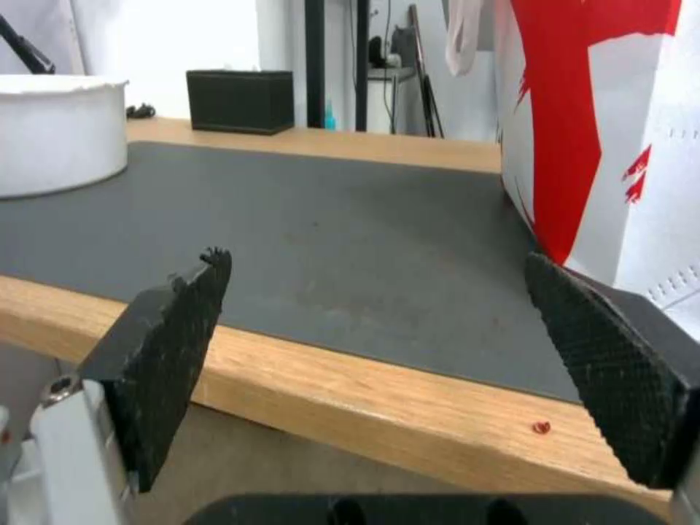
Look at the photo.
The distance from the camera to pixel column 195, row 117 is 31.2 inches.
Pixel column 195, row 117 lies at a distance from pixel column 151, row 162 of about 10.1 inches.
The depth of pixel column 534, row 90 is 10.0 inches.
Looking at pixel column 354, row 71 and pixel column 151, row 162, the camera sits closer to pixel column 151, row 162.
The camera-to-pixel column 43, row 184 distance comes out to 16.3 inches.
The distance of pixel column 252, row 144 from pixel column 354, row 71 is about 35.7 inches.
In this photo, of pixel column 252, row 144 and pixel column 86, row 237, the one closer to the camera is pixel column 86, row 237.
